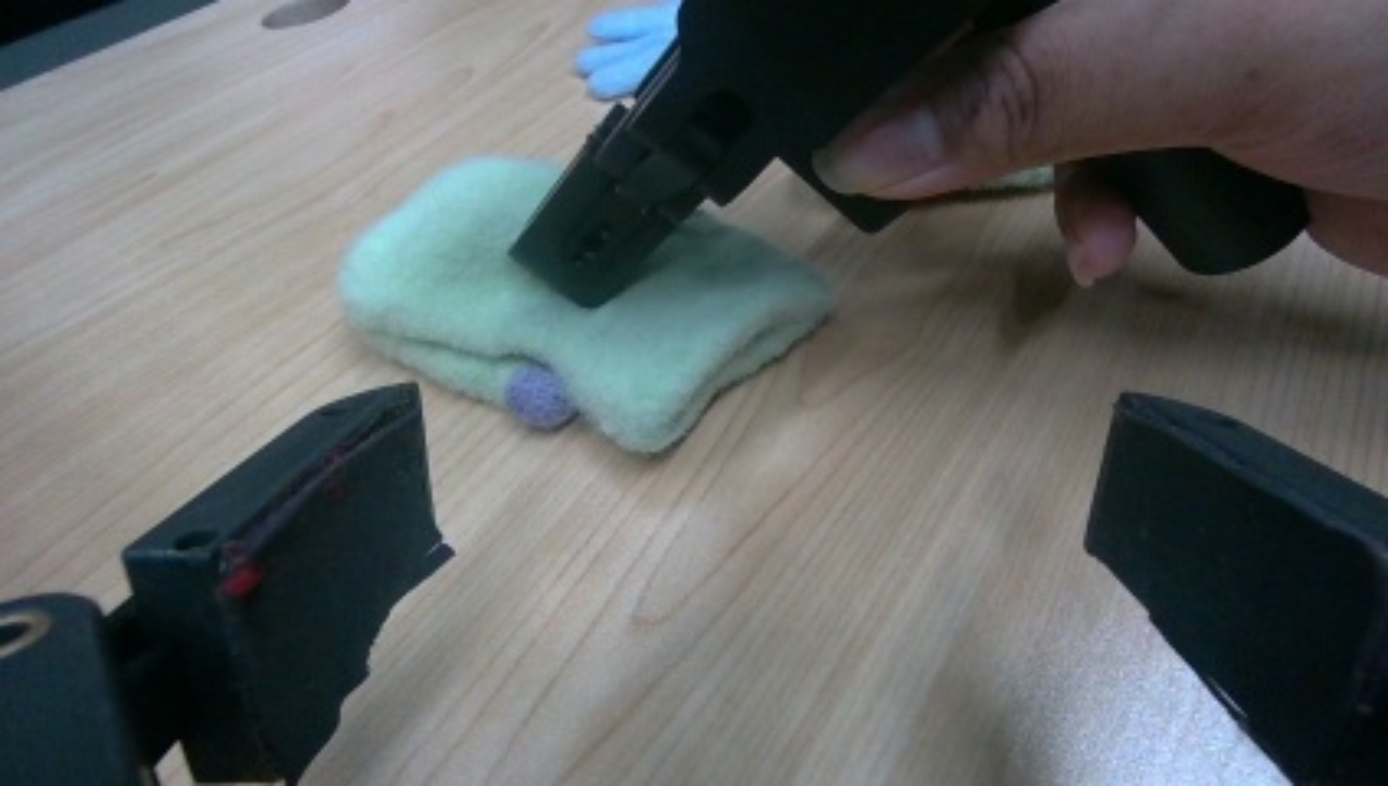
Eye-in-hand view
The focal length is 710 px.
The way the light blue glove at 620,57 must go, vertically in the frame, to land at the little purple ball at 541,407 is down.
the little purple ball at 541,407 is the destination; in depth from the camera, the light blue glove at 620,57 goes closer
